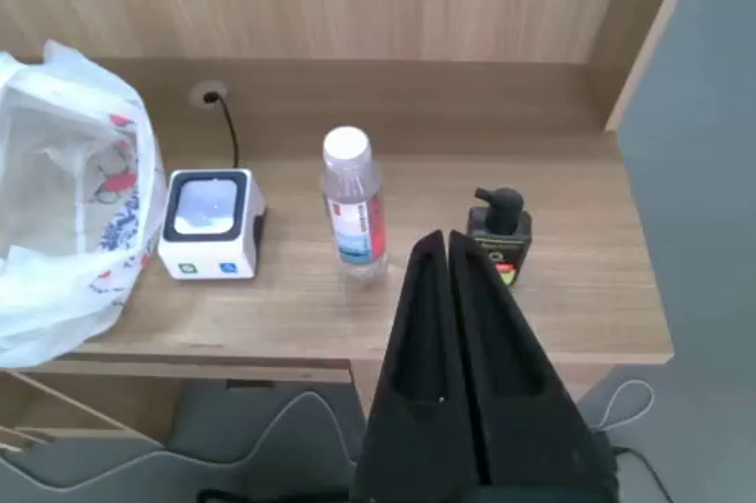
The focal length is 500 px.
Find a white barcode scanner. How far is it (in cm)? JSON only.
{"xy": [208, 225], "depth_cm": 54.9}
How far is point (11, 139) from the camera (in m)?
0.599
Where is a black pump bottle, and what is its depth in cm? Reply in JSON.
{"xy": [501, 243], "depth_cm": 51.7}
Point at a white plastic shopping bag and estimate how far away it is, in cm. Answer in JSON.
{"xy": [20, 207], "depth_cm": 61.7}
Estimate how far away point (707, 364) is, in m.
1.353
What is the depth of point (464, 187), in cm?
66.5
